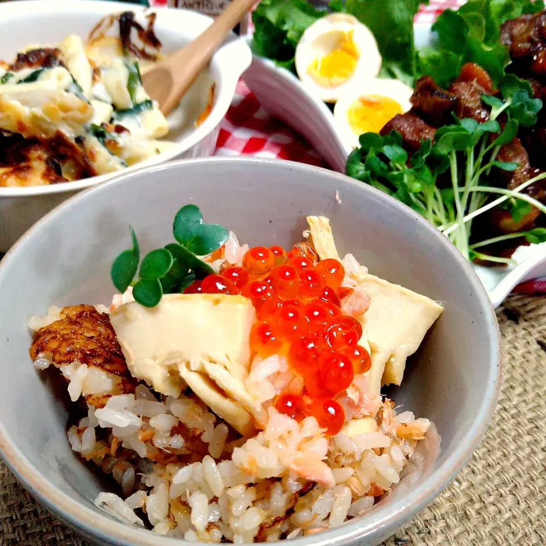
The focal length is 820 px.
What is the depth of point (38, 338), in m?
0.215
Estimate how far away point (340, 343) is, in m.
0.207
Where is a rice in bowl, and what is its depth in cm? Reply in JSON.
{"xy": [214, 450], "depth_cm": 20.8}
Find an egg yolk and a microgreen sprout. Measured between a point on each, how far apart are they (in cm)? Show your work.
Egg yolk: pixel (336, 63), depth ≈ 40.5 cm
Microgreen sprout: pixel (169, 259), depth ≈ 20.8 cm
Gap in the image plane ≈ 11.6 cm
Depth gap = 40.5 − 20.8 = 19.7 cm
Distance = √(gap in the image plane² + depth gap²) = √(11.6² + 19.7²) = 22.9 cm
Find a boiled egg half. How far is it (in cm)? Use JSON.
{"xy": [335, 56], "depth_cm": 40.8}
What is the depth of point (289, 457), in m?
0.192
